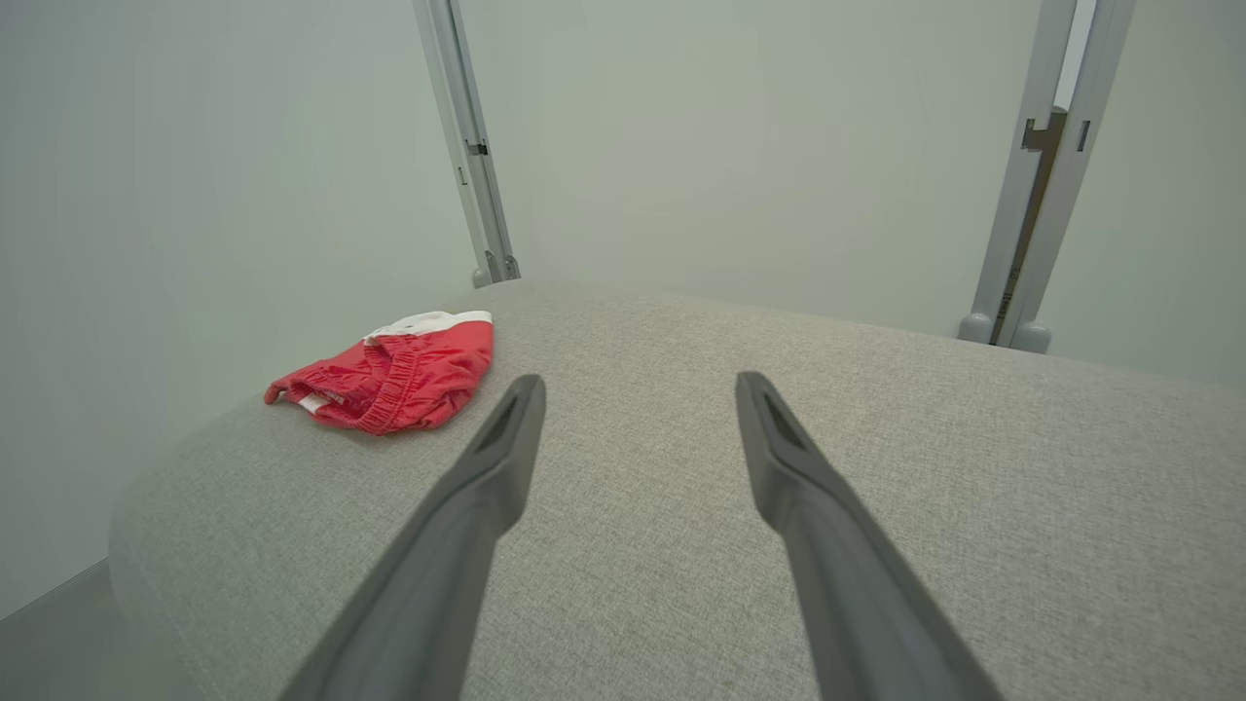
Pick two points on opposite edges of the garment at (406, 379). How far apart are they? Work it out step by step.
Actual size ≈ 15.8 cm
Edge pixels: (319, 422), (493, 337)
Apparent size = √((493 − 319)² + (422 − 337)²) = 194 px
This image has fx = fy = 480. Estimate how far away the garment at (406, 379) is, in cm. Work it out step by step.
Distance = focal length × actual size / apparent size = 480 × 15.8 / 194 = 39.1 cm
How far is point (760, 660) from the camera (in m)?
0.20
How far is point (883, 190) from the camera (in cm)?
70.0
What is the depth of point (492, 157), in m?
1.10
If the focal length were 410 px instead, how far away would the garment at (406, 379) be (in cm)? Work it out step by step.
Distance = focal length × actual size / apparent size = 410 × 15.8 / 194 = 33.4 cm
